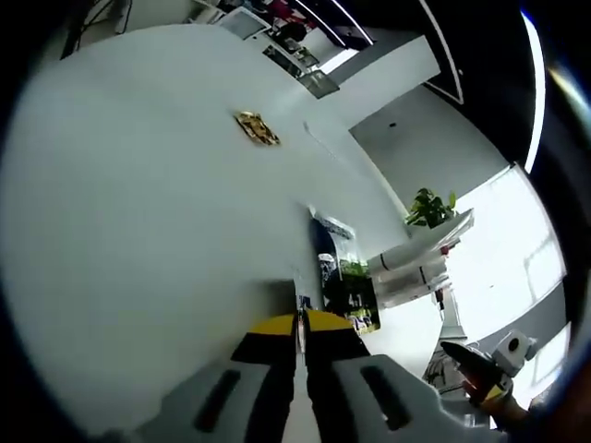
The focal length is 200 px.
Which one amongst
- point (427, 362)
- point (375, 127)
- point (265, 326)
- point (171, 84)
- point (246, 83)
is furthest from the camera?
point (375, 127)

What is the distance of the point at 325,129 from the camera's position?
0.55 m

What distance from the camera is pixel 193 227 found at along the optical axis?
0.375 feet

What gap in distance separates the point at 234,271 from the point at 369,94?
3011mm

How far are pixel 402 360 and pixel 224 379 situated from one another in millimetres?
341

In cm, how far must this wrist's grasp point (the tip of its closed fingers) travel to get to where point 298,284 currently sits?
3.7

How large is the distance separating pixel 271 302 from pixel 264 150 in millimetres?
173

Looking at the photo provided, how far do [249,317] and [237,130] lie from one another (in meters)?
0.20

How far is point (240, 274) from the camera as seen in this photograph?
126 millimetres

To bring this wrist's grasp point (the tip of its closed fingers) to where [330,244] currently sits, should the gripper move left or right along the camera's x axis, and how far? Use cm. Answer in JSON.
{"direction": "right", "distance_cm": 3.9}

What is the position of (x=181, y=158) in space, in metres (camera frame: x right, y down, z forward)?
(-0.093, -0.050, 0.128)

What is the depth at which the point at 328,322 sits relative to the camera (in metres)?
0.09

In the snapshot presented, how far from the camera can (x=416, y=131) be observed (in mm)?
2566

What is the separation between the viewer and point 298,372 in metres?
0.11

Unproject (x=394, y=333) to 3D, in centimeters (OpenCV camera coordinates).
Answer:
(16.3, 19.2, 26.3)

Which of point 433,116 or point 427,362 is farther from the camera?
point 433,116

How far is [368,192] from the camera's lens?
556 mm

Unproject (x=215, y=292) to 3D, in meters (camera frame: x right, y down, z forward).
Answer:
(-0.051, 0.043, 0.106)

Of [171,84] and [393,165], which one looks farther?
[393,165]

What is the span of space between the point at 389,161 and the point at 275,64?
2.67 m

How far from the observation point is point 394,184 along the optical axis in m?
2.64

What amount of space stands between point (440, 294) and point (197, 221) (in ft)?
5.26

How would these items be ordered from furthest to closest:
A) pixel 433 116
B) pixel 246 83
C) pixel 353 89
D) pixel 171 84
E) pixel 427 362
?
pixel 433 116, pixel 353 89, pixel 427 362, pixel 246 83, pixel 171 84

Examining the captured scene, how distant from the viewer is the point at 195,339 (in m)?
0.08

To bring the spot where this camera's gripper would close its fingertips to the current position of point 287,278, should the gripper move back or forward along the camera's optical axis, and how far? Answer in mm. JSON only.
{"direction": "forward", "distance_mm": 32}

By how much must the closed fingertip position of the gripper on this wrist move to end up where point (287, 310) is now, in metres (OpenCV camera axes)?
(-0.006, 0.018, 0.014)

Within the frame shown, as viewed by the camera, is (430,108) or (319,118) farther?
(430,108)
